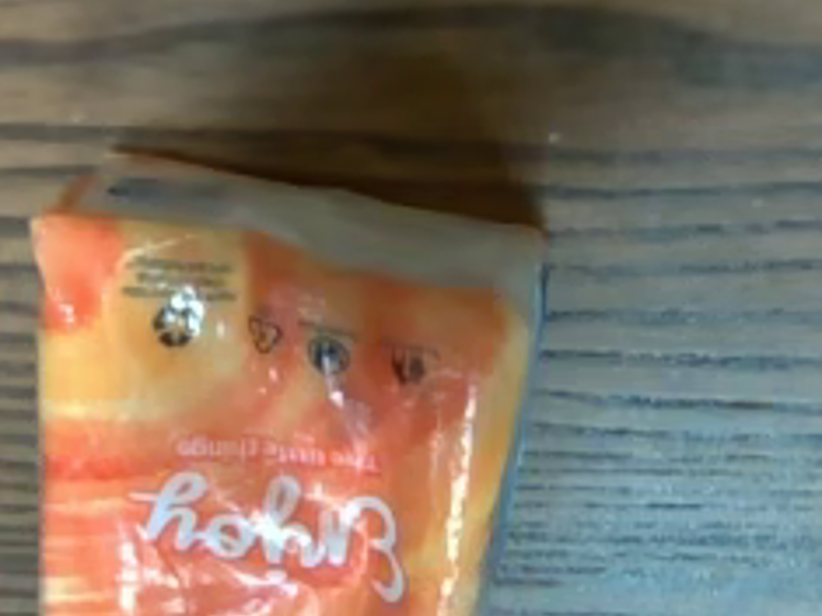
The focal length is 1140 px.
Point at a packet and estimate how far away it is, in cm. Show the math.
Position in the image: (285, 323)
Edge pixels: (42, 454), (489, 538)
Span in the image = √((489 - 42)² + (538 - 454)²) = 455 px
Real span ≈ 4.8 cm
Depth = focal length · real span / span in the image = 1140 · 4.8 / 455 = 12.0 cm
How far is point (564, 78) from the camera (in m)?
0.124
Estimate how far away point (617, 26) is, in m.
0.121
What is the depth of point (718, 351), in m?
0.134
